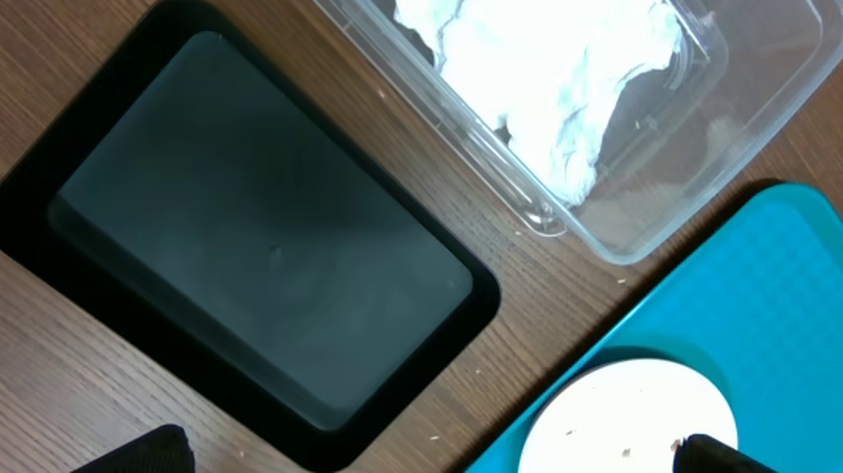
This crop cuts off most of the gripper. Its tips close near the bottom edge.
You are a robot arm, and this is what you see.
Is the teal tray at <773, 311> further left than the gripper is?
no

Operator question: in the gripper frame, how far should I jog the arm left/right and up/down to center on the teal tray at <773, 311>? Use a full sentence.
The sideways and vertical offset from the gripper's axis to the teal tray at <773, 311> is 11.0 inches right and 5.4 inches down.

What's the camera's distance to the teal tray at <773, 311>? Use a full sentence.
The teal tray at <773, 311> is at a depth of 16.4 inches.

